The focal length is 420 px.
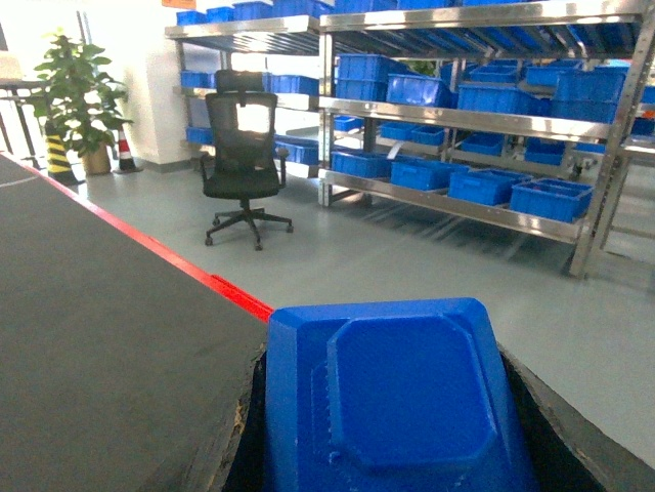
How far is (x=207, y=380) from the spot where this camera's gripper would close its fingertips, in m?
0.49

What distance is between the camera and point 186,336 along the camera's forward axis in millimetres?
618

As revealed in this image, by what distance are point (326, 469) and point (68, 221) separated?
46.79 inches

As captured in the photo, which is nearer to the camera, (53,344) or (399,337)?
(399,337)

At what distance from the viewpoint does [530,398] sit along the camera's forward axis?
0.240 ft

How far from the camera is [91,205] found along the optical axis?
3.712ft

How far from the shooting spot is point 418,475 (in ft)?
0.21

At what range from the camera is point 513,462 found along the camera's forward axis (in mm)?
74

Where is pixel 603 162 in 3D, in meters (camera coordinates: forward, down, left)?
(2.235, -0.501, -1.450)

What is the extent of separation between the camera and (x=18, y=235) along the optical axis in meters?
0.96

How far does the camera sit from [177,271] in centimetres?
81.1

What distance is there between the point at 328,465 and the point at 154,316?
66.9cm

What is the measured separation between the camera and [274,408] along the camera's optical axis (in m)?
0.07

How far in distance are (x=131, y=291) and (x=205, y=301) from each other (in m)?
0.14

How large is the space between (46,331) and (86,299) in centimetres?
9.7

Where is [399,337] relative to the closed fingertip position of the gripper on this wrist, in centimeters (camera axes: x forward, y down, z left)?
(-2.4, -0.7, -0.3)

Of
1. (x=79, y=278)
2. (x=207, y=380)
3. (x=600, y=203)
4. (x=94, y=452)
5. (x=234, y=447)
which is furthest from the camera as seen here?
(x=600, y=203)

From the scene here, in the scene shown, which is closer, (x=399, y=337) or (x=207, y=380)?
(x=399, y=337)

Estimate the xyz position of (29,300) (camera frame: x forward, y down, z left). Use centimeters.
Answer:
(70.2, 7.9, 52.2)

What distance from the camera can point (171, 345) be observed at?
23.48 inches

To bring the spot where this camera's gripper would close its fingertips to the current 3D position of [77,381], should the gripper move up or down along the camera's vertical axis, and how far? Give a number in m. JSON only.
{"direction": "down", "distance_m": 0.139}

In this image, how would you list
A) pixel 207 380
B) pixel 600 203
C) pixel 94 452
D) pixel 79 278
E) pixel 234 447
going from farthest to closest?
pixel 600 203 > pixel 79 278 > pixel 207 380 > pixel 94 452 > pixel 234 447

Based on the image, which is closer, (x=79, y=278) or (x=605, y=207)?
(x=79, y=278)

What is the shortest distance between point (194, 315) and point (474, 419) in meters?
0.66

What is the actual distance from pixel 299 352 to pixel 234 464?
2.0cm

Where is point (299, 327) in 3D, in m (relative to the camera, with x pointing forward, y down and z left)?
(0.076, 0.013, 0.007)

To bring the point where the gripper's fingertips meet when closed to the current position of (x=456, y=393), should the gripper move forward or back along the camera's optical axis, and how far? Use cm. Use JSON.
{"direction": "back", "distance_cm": 3.0}
